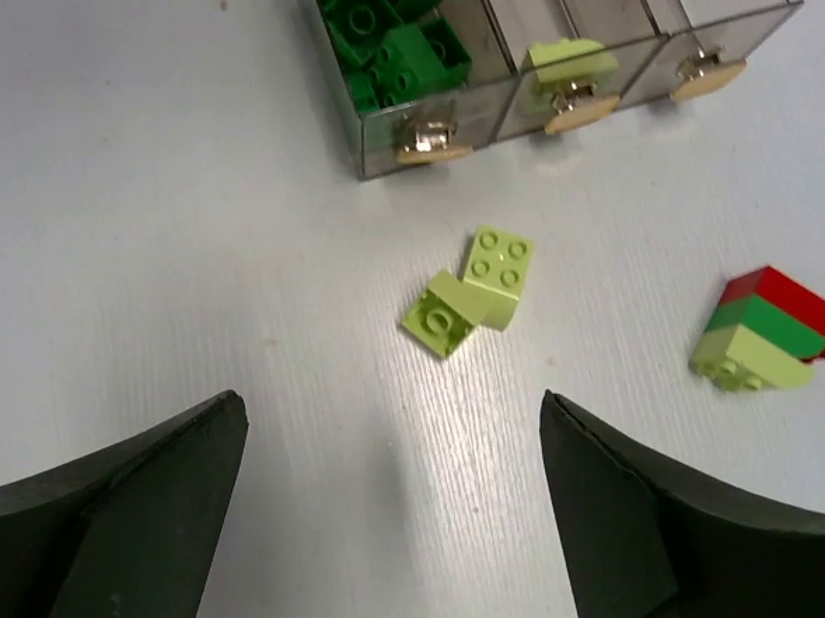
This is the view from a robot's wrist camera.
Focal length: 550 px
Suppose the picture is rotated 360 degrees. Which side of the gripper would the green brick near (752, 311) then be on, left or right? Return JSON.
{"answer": "right"}
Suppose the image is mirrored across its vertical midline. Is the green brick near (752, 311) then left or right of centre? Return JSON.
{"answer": "left"}
